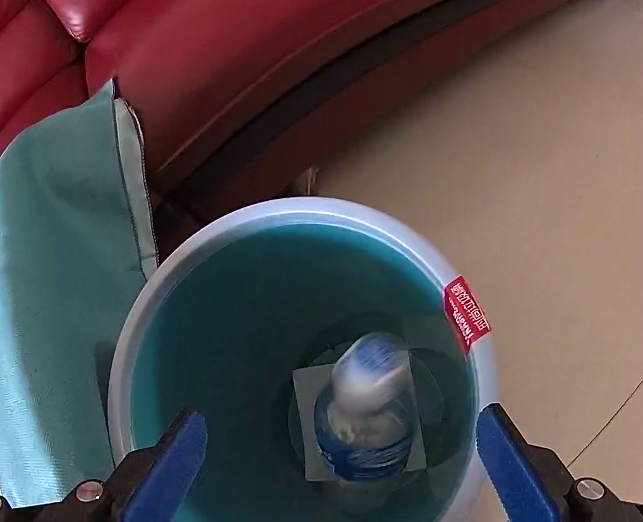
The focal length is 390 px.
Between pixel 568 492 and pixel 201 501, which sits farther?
pixel 201 501

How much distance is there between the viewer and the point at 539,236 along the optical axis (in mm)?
596

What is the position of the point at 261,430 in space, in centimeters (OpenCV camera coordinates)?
(-6.4, 17.2, 36.8)

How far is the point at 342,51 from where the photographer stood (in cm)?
48.5

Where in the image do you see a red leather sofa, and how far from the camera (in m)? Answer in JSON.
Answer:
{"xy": [222, 29], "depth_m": 0.421}

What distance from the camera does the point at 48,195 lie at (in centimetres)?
36.7

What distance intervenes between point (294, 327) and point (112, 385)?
0.18 metres

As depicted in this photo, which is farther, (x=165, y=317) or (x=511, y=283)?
(x=511, y=283)

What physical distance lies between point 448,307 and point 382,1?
0.47 meters

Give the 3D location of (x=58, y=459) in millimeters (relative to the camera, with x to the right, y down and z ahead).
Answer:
(-146, 101, 154)

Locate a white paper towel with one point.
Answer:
[307, 445]

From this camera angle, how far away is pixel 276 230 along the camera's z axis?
9.49 inches

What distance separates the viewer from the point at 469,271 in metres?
0.61

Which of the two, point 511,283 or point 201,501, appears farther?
point 511,283

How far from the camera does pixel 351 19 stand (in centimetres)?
44.6

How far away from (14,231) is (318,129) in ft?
1.47

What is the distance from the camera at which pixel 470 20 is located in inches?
22.29

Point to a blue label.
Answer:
(367, 459)

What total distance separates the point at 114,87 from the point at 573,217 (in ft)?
2.44

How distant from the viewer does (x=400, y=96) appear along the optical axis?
2.085 feet
